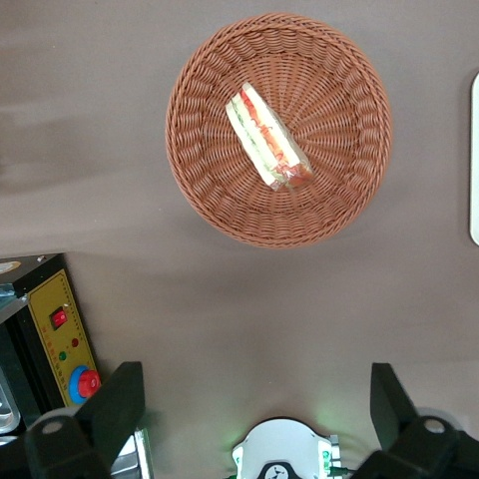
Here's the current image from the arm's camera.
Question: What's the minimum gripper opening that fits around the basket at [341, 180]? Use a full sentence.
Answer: The width across the basket at [341, 180] works out to 29.1 centimeters.

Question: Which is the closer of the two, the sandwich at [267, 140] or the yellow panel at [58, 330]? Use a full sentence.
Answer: Of the sandwich at [267, 140] and the yellow panel at [58, 330], the one in front from the camera's view is the sandwich.

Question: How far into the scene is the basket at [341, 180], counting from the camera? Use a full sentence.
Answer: The basket at [341, 180] has a depth from the camera of 55.7 centimeters.

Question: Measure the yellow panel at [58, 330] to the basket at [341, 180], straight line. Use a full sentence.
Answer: The straight-line distance between the yellow panel at [58, 330] and the basket at [341, 180] is 48.0 centimeters.

